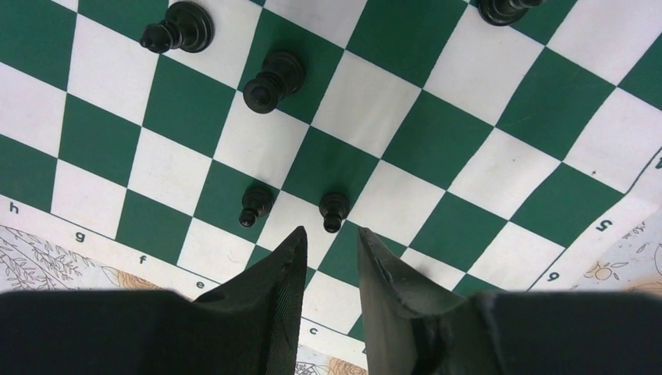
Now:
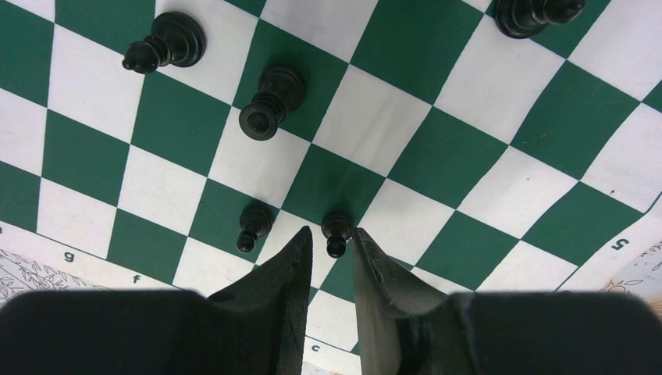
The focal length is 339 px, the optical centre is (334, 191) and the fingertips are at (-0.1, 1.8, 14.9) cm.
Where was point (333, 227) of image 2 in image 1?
[330, 205]
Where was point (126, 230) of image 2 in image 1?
[134, 211]
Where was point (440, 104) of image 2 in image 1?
[429, 87]
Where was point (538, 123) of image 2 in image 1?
[521, 106]
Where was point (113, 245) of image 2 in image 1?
[122, 226]
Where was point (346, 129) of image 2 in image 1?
[342, 112]
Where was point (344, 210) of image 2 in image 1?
[341, 190]
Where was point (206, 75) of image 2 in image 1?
[213, 60]
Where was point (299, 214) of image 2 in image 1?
[298, 194]
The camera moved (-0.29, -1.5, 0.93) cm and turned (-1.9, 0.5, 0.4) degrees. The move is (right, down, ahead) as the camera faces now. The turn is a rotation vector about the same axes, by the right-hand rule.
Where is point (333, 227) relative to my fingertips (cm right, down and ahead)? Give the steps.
In image 1: (330, 205)
Lens distortion: small
With the camera's turn undone = (330, 205) rotated by (1.9, -0.5, -0.4) degrees = (327, 194)
Shift in y = 194 - 227 = -33 px
Pixels from centre = 194 - 191 = 3 px
Depth = (focal length · move down - pixels from centre · move ahead) / shift = (339 · (-1.5) - 3 · 0.93) / (-33) = (-508.5 - 2.79) / (-33) = -511.29 / (-33) = 15.5 cm
Right of the camera = (x - centre x) · depth / focal length = (333 - 334) · 15.5 / 339 = 0.0 cm
Down from the camera = (y - centre y) · depth / focal length = (227 - 191) · 15.5 / 339 = 1.6 cm
Offset = (right, down, depth) - fingertips = (0.0, 1.6, 15.5) - (-0.1, 1.8, 14.9) = (0.1, -0.2, 0.6) cm
If I closed now, would that point be between the fingertips? yes
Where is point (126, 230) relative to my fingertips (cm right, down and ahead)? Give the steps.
In image 1: (134, 211)
Lens distortion: small
With the camera's turn undone = (134, 211) rotated by (1.9, -0.5, -0.4) degrees = (130, 201)
Shift in y = 201 - 230 = -29 px
Pixels from centre = 201 - 191 = 10 px
Depth = (focal length · move down - pixels from centre · move ahead) / shift = (339 · (-1.5) - 10 · 0.93) / (-29) = (-508.5 - 9.3) / (-29) = -517.8 / (-29) = 17.9 cm
Right of the camera ≈ -11.2 cm
Down from the camera ≈ 2.1 cm
Offset = (right, down, depth) - fingertips = (-11.2, 2.1, 17.9) - (-0.1, 1.8, 14.9) = (-11.1, 0.3, 3.0) cm
If I closed now, would that point be between the fingertips? no
